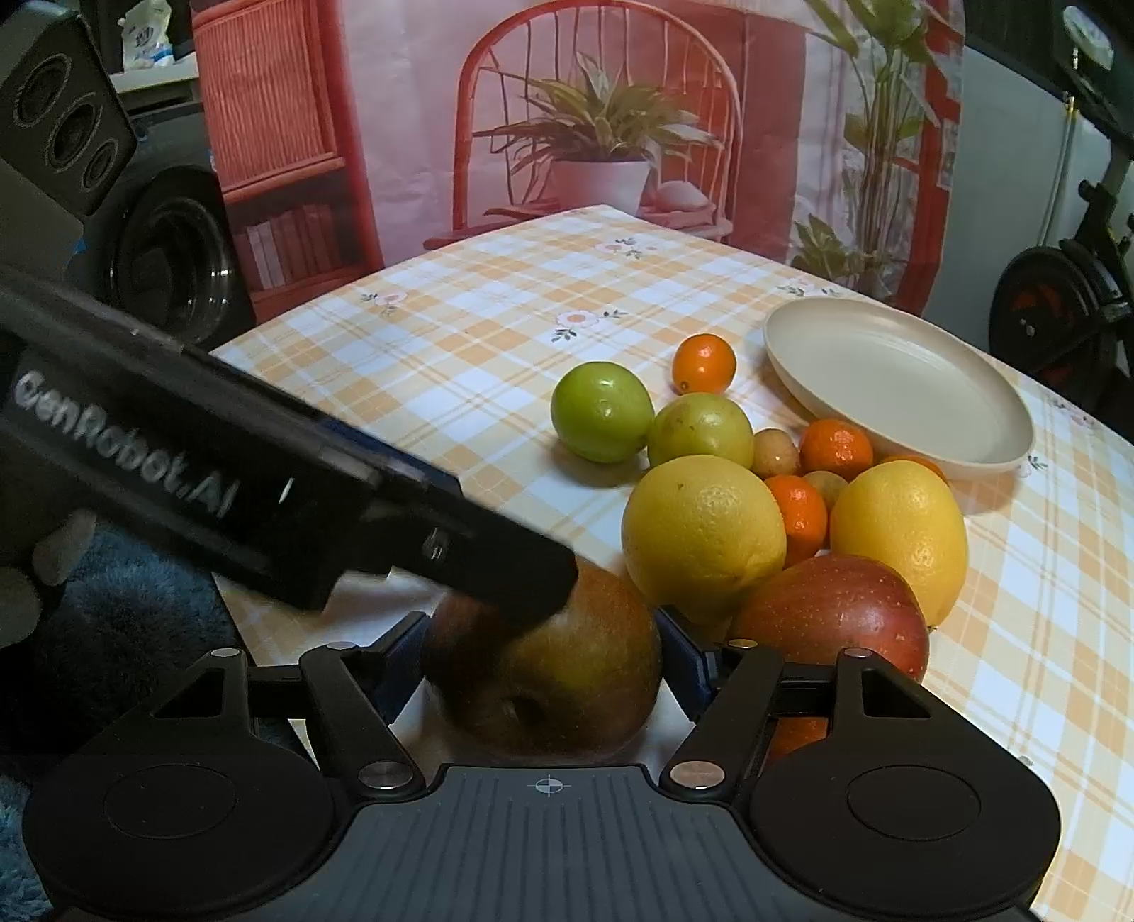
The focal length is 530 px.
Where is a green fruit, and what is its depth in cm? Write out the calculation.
Location: (600, 408)
Endpoints: (586, 458), (616, 365)
Size in the image = sqrt((616 - 586)**2 + (458 - 365)**2) = 98 px
True size ~ 4.4 cm
Distance from the camera = focal length * true size / size in the image = 530 * 4.4 / 98 = 23.8 cm
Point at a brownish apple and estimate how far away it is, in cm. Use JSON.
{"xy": [833, 603], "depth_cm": 11.7}
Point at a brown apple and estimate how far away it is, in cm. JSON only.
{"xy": [568, 689], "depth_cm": 10.1}
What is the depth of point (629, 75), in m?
0.531
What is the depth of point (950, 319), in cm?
112.0
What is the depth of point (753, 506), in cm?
15.3
